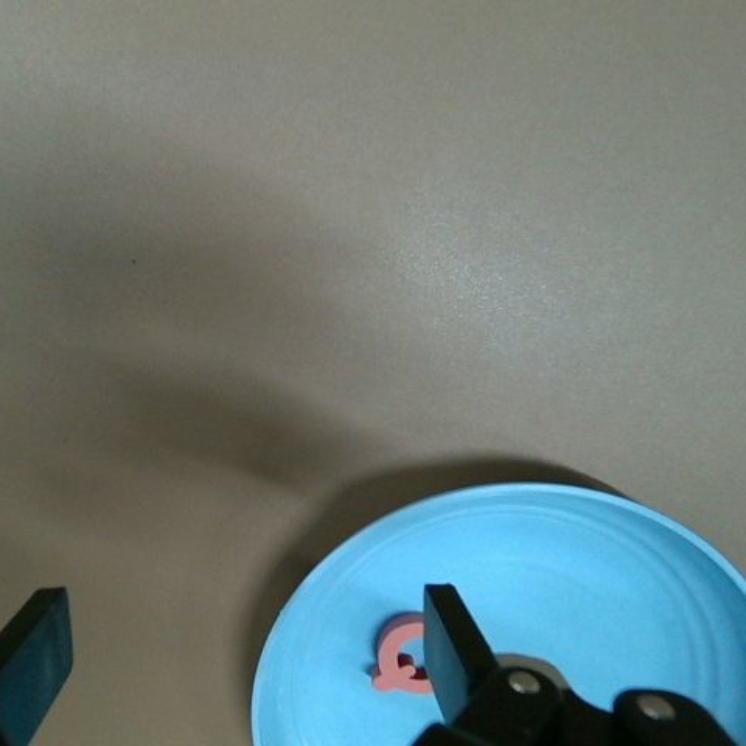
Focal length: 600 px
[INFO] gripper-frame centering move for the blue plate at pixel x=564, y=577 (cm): 11.7 right, 2.5 down
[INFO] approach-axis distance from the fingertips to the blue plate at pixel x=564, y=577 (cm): 6.1
